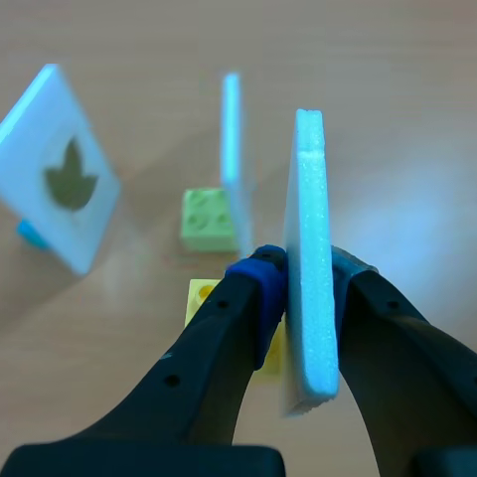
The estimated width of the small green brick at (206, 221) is 2.6 centimetres.
